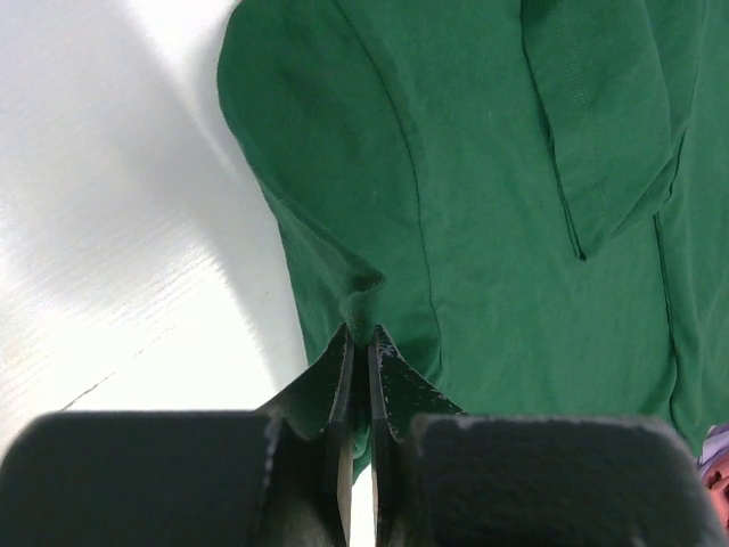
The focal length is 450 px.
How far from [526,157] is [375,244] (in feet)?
0.348

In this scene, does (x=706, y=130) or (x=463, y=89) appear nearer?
(x=463, y=89)

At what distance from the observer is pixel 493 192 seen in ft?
0.824

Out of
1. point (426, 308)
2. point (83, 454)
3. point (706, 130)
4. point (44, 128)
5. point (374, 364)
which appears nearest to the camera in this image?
point (83, 454)

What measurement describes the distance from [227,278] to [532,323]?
212mm

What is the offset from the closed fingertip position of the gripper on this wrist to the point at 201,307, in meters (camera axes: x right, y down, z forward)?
(-0.070, -0.006, 0.043)

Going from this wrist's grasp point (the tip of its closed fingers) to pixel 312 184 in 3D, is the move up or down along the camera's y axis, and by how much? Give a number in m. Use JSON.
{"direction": "up", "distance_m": 0.060}

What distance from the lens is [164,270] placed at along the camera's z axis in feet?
0.592

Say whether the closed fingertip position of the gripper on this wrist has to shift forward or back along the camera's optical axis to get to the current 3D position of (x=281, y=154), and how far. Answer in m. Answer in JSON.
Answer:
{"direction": "forward", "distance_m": 0.037}

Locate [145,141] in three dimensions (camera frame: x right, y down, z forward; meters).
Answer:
(-0.081, -0.050, 0.161)

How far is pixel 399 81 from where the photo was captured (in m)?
0.194

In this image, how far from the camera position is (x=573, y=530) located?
29mm

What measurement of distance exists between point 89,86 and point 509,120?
19.3cm

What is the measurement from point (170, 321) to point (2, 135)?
0.086 meters

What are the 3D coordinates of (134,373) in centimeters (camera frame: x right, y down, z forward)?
(-9.9, 3.9, 18.9)

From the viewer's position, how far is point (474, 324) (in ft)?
0.922

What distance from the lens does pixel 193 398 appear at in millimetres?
206

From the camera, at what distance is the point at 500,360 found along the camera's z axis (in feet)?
1.005

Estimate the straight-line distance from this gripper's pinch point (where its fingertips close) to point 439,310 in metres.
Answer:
0.121

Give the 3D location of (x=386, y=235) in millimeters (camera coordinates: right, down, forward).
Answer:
(10, -23, 225)

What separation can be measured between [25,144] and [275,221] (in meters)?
0.090

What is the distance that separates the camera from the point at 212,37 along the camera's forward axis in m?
0.160

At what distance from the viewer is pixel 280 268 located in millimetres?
204

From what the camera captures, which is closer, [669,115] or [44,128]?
[44,128]

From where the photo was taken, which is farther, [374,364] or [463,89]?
[463,89]

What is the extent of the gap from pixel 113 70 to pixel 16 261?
75mm

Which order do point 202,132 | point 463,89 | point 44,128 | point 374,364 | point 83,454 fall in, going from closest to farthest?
point 83,454, point 374,364, point 44,128, point 202,132, point 463,89
